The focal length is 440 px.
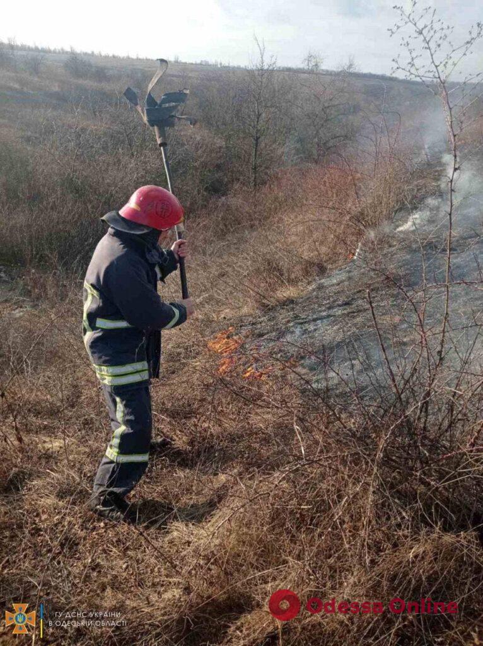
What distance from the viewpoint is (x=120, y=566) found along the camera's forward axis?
2391 millimetres

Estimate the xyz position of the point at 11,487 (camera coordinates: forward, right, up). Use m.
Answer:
(3.00, -1.58, -1.13)

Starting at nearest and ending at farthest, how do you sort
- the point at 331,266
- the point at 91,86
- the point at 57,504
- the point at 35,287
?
1. the point at 57,504
2. the point at 331,266
3. the point at 35,287
4. the point at 91,86

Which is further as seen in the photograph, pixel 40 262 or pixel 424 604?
pixel 40 262

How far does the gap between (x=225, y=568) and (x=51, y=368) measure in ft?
11.3

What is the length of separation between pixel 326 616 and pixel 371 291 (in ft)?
13.5

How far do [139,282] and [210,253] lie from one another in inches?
298

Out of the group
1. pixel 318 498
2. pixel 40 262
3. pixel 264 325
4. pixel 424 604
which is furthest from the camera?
pixel 40 262

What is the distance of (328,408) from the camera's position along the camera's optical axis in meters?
2.39

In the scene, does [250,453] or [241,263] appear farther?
[241,263]

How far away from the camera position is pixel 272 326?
530 centimetres

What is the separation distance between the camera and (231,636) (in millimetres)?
1932

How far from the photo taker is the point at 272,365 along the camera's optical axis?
382cm

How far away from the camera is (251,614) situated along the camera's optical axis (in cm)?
198

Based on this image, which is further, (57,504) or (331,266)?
(331,266)

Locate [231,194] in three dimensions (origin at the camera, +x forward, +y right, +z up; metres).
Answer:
(15.40, -0.37, 4.51)

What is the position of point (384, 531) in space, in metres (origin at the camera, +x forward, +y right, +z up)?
(2.03, 0.66, -0.97)

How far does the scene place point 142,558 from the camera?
2.41 metres

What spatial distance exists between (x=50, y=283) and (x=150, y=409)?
256 inches

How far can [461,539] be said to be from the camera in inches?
73.4

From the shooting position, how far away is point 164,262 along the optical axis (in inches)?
116

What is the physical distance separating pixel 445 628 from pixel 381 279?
4001mm

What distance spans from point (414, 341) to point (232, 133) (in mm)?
16929
